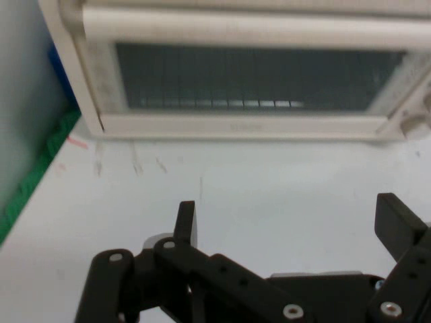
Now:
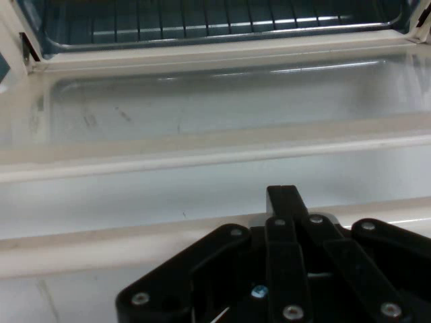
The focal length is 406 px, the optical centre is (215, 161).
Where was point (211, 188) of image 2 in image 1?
[224, 229]
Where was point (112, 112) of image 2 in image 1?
[155, 164]
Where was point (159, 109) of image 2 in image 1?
[190, 165]
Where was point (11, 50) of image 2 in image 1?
[93, 121]
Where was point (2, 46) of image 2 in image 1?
[88, 118]
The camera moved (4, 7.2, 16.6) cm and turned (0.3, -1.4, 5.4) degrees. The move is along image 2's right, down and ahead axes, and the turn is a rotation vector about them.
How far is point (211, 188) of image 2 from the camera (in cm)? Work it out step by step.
Same point in image 1: (224, 229)
Lens distortion: small
Corrected for the turn = (224, 229) rotated by (-0.3, 1.4, -5.4) degrees = (240, 230)
Parallax in y = 230 - 188 = 42 px
Pixels from centre = 230 - 161 = 69 px
Depth = (focal length × move down - pixels from centre × move ahead) / parallax = (406 × 7.2 - 69 × 16.6) / 42 = (2923.2 - 1145.4) / 42 = 1777.8 / 42 = 42.3 cm
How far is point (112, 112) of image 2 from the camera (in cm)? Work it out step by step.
Same point in image 1: (155, 164)
Lens distortion: small
Corrected for the turn = (155, 164) rotated by (-0.3, 1.4, -5.4) degrees = (166, 171)
Parallax in y = 171 - 112 = 59 px
Pixels from centre = 171 - 161 = 10 px
Depth = (focal length × move down - pixels from centre × move ahead) / parallax = (406 × 7.2 - 10 × 16.6) / 59 = (2923.2 - 166) / 59 = 2757.2 / 59 = 46.7 cm
